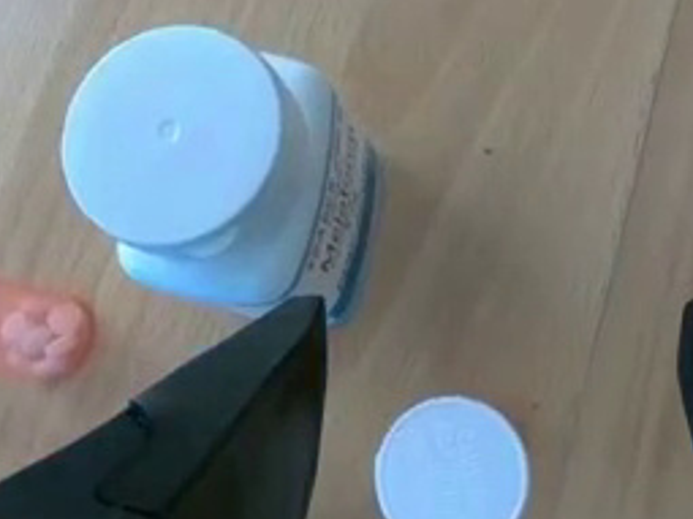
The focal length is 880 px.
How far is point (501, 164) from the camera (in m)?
0.22
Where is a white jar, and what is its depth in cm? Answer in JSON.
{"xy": [221, 169], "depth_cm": 14.4}
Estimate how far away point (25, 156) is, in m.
0.24
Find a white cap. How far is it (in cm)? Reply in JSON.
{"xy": [449, 457], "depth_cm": 14.9}
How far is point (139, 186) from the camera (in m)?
0.14
